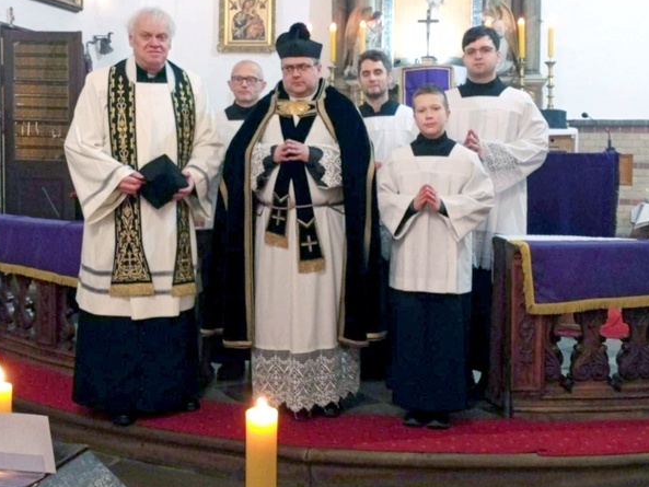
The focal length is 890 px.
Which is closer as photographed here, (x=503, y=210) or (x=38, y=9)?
(x=503, y=210)

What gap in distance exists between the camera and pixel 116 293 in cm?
388

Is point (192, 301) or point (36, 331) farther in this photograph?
point (36, 331)

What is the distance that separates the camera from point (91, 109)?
3950mm

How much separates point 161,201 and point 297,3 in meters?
7.76

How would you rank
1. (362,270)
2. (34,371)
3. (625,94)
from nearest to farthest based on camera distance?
(362,270) → (34,371) → (625,94)

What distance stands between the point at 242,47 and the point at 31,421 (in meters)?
9.54

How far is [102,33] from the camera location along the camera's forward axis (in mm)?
10597

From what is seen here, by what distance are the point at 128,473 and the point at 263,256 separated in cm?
109

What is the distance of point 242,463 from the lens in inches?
145

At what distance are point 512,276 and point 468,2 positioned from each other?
714 centimetres

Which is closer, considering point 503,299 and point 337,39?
point 503,299

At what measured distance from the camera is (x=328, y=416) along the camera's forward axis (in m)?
4.01

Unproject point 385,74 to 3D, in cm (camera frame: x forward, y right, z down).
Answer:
(447, 31, -84)

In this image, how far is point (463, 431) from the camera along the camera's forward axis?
380 cm

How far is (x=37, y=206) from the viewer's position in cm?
892

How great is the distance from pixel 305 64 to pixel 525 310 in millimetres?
1452

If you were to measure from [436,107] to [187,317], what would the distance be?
1.45 meters

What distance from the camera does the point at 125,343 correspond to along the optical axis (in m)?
3.92

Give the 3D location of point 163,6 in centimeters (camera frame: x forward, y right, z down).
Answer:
(1138, -205, -302)

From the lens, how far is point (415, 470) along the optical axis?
11.6ft

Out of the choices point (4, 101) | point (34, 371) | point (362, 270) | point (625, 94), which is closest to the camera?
point (362, 270)

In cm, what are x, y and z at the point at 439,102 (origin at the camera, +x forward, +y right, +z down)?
(376, 48, -59)
